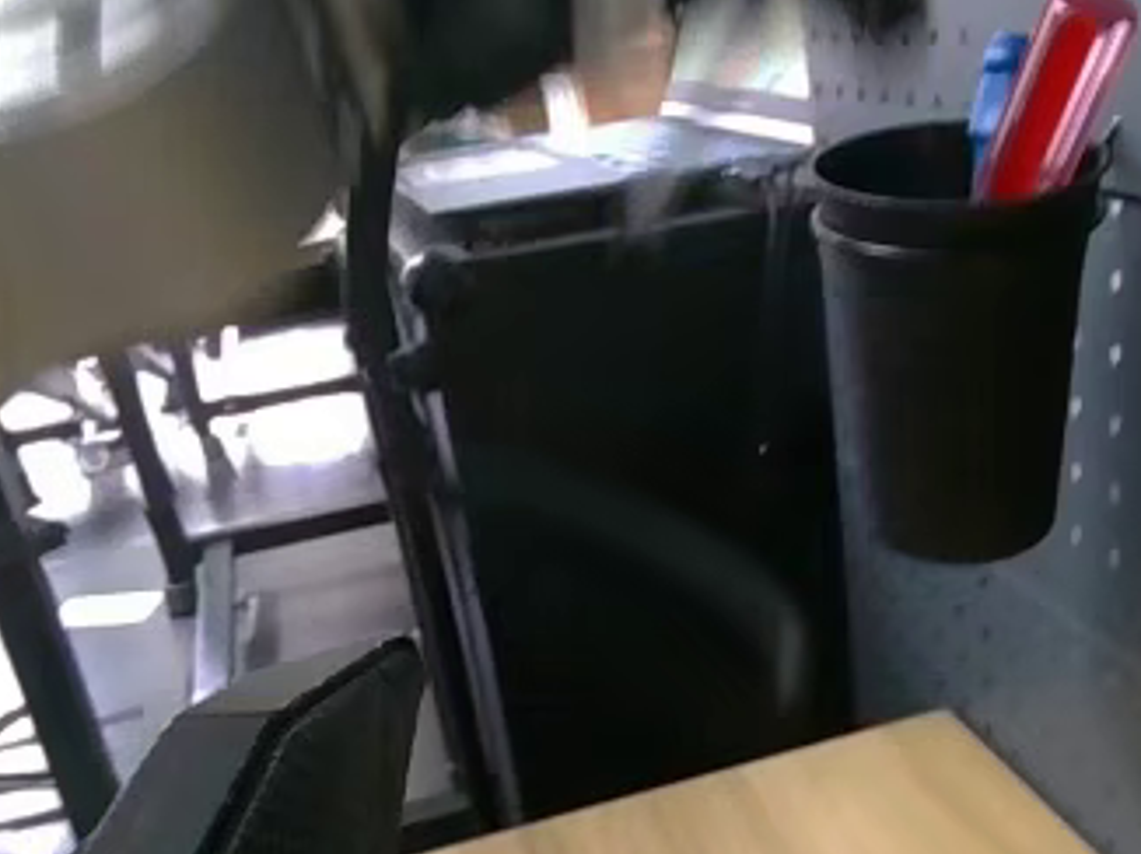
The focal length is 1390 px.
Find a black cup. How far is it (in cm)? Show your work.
Pixel: (953, 334)
Endpoints: (911, 556), (965, 125)
Span in the image = sqrt((965 - 911)^2 + (556 - 125)^2) = 434 px
True span: about 12.7 cm
Distance = focal length * true span / span in the image = 1390 * 12.7 / 434 = 40.7 cm
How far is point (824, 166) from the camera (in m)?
0.391
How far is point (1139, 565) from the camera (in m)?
0.459
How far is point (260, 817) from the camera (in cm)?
7.4
